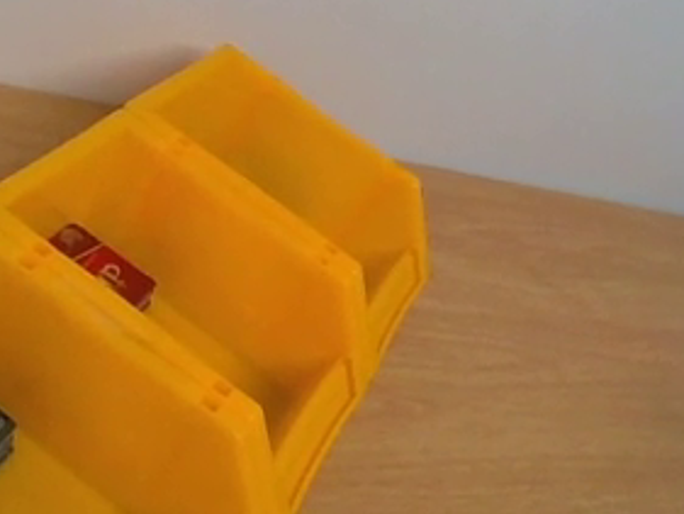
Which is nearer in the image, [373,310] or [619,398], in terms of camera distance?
[373,310]

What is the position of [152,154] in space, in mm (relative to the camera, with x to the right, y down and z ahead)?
(-92, -49, 451)

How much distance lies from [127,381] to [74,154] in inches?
4.60

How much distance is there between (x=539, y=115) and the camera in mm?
757

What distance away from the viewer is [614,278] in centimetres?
77.7

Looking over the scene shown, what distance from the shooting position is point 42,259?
0.357m

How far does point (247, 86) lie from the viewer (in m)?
0.552

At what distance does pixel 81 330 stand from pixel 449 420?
260mm

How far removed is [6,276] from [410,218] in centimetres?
26.7

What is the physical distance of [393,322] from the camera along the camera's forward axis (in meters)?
0.523

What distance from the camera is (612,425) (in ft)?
2.069

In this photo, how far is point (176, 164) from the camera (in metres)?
0.450

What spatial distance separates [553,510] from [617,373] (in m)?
0.164

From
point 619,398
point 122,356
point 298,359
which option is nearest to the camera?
point 122,356

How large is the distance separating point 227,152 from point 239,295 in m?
0.135

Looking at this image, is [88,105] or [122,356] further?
[88,105]

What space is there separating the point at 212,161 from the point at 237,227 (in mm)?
35

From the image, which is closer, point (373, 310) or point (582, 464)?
point (373, 310)

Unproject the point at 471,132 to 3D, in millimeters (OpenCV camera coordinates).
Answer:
(96, -95, 744)

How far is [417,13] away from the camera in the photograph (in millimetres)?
632

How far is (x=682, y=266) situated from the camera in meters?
0.858

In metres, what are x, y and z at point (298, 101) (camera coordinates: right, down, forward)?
(-0.026, -0.090, 0.550)

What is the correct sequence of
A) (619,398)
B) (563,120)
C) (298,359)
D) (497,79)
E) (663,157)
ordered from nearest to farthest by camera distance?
1. (298,359)
2. (619,398)
3. (497,79)
4. (563,120)
5. (663,157)
